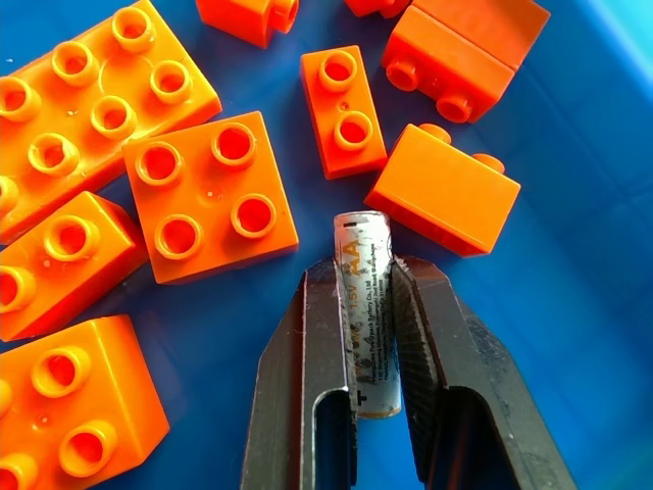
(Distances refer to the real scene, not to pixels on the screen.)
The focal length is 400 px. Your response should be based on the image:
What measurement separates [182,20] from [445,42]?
0.240 feet

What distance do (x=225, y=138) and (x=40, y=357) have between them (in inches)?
2.35

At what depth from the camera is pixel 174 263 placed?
0.088m

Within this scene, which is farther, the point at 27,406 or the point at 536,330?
the point at 536,330

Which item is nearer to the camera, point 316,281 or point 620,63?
point 316,281

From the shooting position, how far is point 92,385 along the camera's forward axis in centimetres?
8.1

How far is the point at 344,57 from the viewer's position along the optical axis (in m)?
0.097

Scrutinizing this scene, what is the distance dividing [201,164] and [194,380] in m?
0.053

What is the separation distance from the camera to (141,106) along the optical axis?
0.095m

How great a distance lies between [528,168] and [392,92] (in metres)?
0.043

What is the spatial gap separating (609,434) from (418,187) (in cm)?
8.2

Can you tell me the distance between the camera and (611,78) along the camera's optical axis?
106 mm

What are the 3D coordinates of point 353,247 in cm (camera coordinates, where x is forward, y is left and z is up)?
(8.7, -0.7, -0.1)

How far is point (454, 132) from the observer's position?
11.1cm

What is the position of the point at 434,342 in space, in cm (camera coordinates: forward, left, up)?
(6.3, -1.8, -1.5)

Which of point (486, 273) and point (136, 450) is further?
point (486, 273)

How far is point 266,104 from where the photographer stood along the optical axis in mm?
112

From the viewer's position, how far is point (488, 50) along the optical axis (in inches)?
3.85

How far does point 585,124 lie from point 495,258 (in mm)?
44

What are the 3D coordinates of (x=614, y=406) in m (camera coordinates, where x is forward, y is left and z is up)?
(0.104, -0.077, -0.043)

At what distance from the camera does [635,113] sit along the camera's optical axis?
10.6cm
